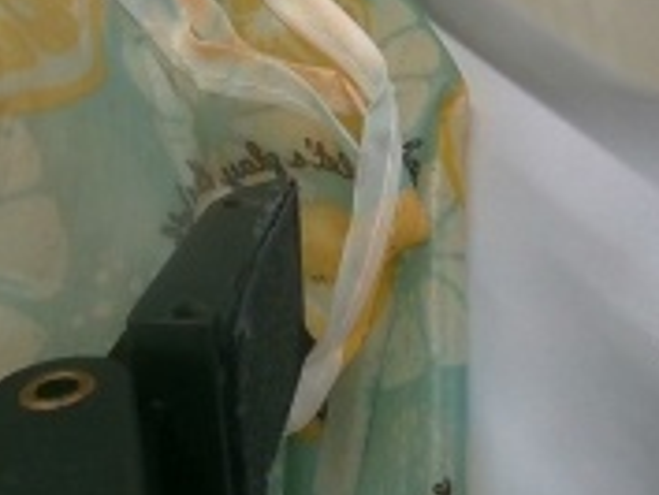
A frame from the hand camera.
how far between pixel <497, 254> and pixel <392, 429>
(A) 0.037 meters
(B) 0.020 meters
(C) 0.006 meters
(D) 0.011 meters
(A)
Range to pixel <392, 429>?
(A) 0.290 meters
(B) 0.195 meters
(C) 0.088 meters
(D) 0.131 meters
(D)
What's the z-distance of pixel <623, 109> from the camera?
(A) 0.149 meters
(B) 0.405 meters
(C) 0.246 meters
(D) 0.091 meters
(A)
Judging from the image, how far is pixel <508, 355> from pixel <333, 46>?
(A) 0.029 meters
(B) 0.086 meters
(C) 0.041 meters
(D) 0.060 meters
(D)
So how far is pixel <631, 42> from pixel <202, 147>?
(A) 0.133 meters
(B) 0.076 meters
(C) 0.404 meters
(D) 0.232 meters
(B)
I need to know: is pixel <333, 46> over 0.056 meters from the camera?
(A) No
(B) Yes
(B)
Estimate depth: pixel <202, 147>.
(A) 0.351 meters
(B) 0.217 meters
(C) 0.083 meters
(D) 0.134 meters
(D)
